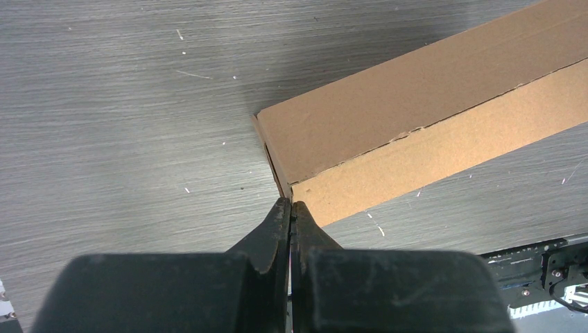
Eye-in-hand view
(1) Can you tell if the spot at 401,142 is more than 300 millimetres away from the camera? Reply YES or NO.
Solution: NO.
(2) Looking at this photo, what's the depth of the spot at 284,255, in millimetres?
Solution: Close to 77 millimetres.
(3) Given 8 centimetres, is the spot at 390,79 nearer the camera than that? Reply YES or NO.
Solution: NO.
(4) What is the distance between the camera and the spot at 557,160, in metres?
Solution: Close to 0.428 metres.
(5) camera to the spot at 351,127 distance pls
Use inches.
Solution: Estimated at 6.2 inches.
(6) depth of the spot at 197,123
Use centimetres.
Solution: 32.9 centimetres or so.
